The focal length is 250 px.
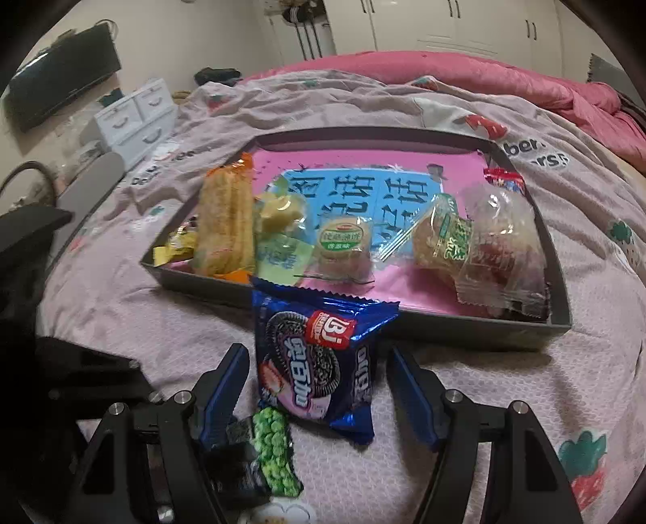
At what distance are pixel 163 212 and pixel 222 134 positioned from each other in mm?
191

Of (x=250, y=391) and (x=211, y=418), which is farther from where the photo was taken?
(x=250, y=391)

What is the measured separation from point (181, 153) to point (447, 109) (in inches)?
17.28

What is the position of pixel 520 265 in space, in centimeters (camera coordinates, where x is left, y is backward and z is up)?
(-8.9, -8.4, 0.7)

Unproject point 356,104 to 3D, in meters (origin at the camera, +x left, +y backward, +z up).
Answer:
(-0.064, -0.351, 0.312)

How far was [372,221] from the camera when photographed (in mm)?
184

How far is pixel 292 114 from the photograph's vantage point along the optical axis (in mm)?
376

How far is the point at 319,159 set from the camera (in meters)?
0.262

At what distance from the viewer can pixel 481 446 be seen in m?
0.084

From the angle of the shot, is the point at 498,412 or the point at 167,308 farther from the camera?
the point at 167,308

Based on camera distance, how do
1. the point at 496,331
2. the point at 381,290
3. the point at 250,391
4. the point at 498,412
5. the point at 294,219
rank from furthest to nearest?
the point at 294,219 > the point at 381,290 > the point at 250,391 > the point at 496,331 > the point at 498,412

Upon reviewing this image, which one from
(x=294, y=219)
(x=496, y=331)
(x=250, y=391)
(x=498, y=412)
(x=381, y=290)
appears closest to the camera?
(x=498, y=412)

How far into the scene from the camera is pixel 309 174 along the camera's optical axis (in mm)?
245

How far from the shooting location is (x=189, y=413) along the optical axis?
67mm

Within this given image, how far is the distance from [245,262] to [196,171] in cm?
24.3

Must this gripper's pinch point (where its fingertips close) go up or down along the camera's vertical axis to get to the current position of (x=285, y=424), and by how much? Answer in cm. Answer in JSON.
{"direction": "down", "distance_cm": 3.5}

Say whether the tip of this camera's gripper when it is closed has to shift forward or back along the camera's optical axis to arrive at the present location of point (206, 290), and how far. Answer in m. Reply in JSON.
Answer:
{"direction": "forward", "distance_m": 0.023}

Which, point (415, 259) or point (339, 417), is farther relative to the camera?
point (415, 259)

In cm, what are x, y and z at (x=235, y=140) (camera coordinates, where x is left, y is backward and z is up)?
(14.4, -35.3, 24.0)

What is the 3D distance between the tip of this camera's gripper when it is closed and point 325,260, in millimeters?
51

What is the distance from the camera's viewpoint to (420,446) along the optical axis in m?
0.094

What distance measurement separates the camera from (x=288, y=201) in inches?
6.69

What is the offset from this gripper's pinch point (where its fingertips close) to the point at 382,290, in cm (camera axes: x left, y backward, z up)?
(-3.7, -1.9, 3.1)

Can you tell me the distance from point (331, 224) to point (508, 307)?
0.374 ft

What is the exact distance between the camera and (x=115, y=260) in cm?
23.3

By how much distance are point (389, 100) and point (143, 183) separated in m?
0.445

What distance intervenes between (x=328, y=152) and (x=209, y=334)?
239 millimetres
